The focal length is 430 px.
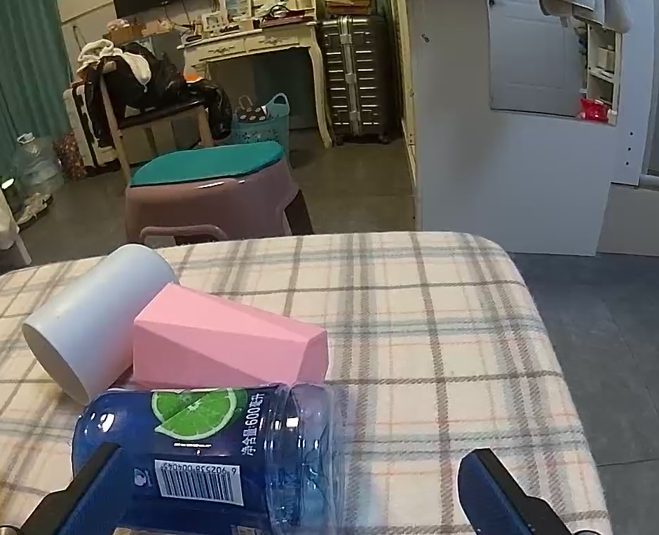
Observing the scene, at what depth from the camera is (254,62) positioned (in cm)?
228.2

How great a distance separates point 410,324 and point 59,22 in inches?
135.89

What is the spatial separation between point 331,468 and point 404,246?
9.59 inches

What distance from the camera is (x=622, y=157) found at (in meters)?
1.07

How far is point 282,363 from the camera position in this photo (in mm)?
197

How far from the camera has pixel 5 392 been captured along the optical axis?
258 mm

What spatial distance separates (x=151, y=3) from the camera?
2223 mm

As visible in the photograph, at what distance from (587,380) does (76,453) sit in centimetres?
98.7

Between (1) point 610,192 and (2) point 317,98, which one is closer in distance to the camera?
(1) point 610,192

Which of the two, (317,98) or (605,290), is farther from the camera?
(317,98)

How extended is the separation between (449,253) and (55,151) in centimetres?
301.3

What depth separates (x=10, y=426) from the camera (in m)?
0.23

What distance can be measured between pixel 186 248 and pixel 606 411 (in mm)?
867

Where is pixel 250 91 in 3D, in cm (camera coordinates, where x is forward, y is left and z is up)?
(238.5, 44.4, 105.6)

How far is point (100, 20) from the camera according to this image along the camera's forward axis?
233.6cm

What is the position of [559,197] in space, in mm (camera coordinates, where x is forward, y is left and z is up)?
(1151, -682, 226)

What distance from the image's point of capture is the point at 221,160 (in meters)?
0.79

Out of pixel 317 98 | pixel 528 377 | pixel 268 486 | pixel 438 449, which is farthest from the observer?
pixel 317 98

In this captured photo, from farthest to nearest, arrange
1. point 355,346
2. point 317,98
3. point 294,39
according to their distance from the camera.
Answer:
1. point 317,98
2. point 294,39
3. point 355,346

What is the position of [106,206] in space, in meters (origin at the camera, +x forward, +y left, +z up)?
(2.031, 1.146, 0.348)

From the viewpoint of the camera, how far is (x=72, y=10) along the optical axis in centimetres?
229.2

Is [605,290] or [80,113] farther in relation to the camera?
[80,113]

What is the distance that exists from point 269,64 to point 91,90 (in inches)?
41.99
